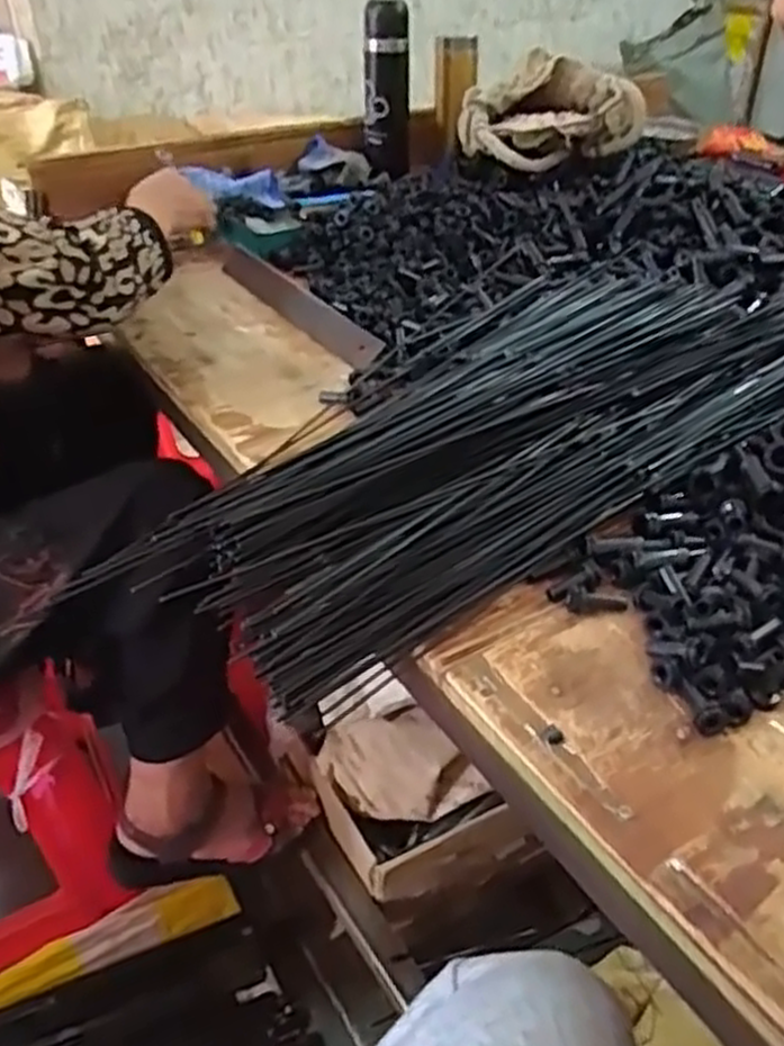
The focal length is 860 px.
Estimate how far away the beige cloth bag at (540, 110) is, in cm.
118.0
